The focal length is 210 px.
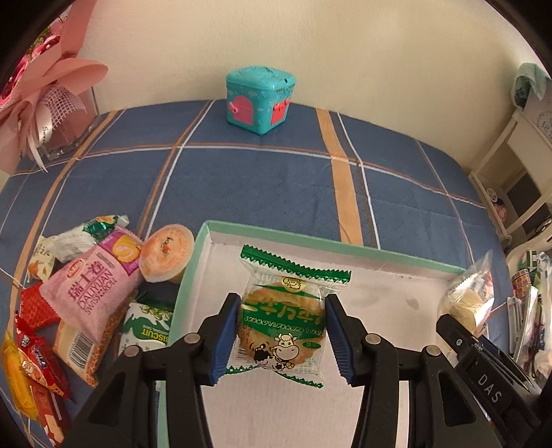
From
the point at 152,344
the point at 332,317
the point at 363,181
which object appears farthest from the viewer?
the point at 363,181

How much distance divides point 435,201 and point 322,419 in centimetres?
33.6

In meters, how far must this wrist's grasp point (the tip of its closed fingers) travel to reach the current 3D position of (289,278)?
0.027

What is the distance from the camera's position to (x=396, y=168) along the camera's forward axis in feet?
0.938

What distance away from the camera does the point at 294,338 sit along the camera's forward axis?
3.87 inches

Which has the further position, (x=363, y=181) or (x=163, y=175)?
(x=363, y=181)

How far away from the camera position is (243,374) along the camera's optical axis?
0.135 meters

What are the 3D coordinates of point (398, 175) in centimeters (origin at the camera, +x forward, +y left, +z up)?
(27.6, -18.3, 10.2)

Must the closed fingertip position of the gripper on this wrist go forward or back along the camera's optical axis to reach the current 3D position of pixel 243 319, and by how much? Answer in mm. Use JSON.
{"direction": "back", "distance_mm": 29}

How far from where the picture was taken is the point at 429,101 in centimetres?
28.8

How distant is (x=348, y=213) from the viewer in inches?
8.79

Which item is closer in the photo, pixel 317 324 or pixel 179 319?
pixel 317 324

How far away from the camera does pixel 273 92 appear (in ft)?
0.707

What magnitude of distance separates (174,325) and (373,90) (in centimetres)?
46.2

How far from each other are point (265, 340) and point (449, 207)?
1.193ft

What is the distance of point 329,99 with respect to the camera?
0.327 metres

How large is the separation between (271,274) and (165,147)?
0.241m

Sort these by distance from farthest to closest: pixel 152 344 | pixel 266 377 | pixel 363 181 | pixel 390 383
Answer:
1. pixel 363 181
2. pixel 266 377
3. pixel 152 344
4. pixel 390 383

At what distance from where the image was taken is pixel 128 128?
0.835 ft

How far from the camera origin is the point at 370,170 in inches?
10.46

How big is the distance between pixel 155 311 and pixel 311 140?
0.284 meters

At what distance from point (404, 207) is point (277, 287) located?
0.229 metres

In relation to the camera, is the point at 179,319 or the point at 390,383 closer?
the point at 390,383

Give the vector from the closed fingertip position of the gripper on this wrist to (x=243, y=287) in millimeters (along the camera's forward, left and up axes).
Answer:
(36, 29, -2)

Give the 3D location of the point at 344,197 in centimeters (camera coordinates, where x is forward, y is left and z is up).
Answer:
(23.2, -7.5, 5.1)

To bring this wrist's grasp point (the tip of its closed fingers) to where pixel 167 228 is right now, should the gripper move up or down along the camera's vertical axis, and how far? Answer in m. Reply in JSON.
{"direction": "up", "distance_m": 0.045}

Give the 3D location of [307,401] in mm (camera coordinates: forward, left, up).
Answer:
(130, -21, -123)
